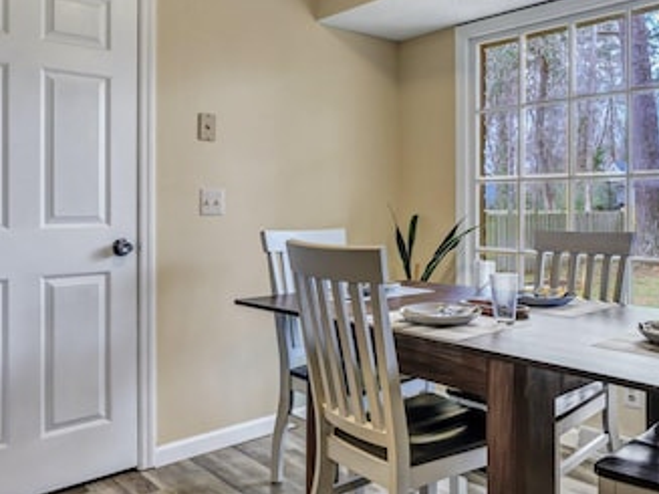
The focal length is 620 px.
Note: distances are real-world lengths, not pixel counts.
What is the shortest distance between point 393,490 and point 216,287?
5.36 feet

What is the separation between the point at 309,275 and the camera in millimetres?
1642

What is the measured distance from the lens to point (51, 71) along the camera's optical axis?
2.53 metres

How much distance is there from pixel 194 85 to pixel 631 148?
6.46ft

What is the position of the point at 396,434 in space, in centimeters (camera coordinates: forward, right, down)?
(154, 17, 45)

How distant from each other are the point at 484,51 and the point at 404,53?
53 centimetres

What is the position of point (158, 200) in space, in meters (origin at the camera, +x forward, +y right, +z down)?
(2.80, -0.71, -0.21)

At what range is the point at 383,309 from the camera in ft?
4.84

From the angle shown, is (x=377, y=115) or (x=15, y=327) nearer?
(x=15, y=327)

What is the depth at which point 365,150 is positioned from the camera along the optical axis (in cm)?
348

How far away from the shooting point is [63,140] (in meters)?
2.58

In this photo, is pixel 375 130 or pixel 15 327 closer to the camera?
pixel 15 327

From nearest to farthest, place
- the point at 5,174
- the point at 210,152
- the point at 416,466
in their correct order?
the point at 416,466, the point at 5,174, the point at 210,152

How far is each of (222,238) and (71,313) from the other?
2.22 ft

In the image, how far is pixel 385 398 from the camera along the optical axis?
153 centimetres

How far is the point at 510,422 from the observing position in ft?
4.60

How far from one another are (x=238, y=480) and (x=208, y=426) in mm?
407

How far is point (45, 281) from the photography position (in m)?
2.58

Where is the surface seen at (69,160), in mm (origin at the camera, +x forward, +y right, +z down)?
(2596, -984, -347)

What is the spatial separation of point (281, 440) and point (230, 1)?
197 cm

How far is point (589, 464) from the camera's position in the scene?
8.07 feet

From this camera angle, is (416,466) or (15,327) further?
(15,327)

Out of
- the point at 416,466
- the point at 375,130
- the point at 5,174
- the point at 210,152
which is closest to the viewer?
the point at 416,466
